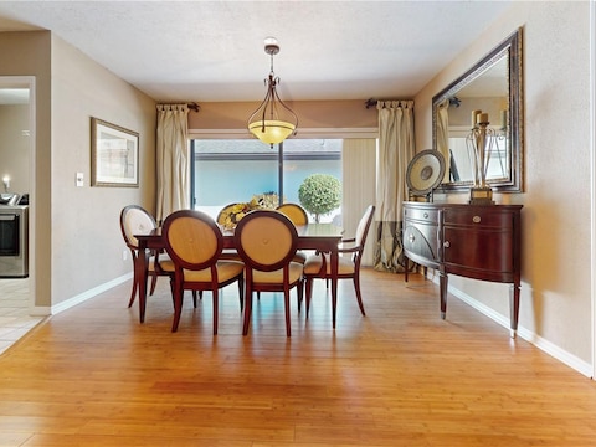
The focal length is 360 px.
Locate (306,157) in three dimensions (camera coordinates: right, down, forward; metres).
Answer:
(0.12, -1.04, 5.68)

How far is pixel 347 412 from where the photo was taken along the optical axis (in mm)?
1677

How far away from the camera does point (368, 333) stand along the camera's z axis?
2.71m

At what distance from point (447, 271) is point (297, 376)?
4.95ft

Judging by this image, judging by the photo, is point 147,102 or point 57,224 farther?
point 147,102

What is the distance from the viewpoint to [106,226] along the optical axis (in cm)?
401

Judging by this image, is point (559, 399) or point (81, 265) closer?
point (559, 399)

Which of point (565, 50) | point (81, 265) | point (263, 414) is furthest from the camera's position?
point (81, 265)

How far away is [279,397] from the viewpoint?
180 cm

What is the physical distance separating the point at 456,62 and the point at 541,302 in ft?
8.36

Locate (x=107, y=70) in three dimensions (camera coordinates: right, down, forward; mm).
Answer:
(-2129, -1711, 4001)

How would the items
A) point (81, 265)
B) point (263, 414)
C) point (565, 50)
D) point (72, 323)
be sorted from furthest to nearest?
point (81, 265) → point (72, 323) → point (565, 50) → point (263, 414)

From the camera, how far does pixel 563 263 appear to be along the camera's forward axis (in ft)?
7.26

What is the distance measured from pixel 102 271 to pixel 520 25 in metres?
4.43

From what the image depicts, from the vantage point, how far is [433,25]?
304cm

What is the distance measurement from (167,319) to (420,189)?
119 inches

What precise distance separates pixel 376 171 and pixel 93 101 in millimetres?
3709

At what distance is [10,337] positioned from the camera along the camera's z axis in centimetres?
261

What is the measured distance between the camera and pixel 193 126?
536 centimetres

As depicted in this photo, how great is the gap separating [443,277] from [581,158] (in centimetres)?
126

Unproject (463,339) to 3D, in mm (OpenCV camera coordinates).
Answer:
(1183, 830, 2599)

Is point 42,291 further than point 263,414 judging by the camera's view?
Yes

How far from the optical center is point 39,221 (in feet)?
10.3
